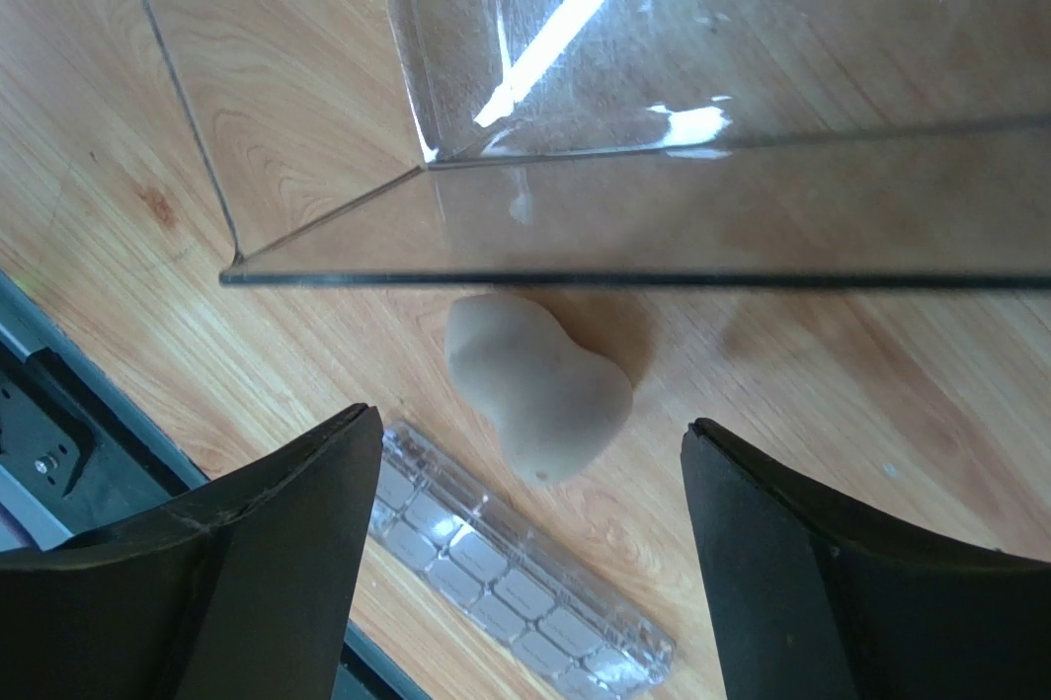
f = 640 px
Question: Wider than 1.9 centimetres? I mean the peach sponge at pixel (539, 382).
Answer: Yes

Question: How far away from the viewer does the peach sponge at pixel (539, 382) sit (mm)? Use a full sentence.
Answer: From the viewpoint of this photo, the peach sponge at pixel (539, 382) is 162 millimetres away.

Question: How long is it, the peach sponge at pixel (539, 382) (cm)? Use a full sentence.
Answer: The span of the peach sponge at pixel (539, 382) along its longest direction is 5.5 centimetres.

